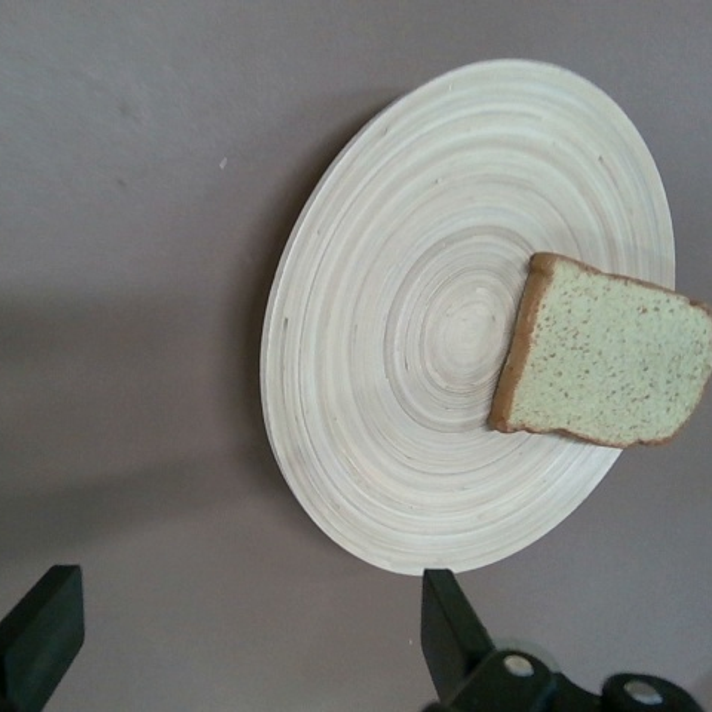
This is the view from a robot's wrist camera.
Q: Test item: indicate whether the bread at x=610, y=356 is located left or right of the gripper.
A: For the bread at x=610, y=356, it's right.
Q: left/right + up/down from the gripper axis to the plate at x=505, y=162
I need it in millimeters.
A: You'd move 131 mm right and 161 mm up.
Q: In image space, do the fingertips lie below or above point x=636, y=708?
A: The fingertips appear above point x=636, y=708 in the photo.
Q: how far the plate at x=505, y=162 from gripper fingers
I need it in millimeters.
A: 272 mm in a straight line.
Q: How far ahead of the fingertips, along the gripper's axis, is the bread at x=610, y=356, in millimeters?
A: 208 mm forward.
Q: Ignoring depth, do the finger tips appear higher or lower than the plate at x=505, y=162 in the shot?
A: In the shot, the finger tips appear lower than the plate at x=505, y=162.
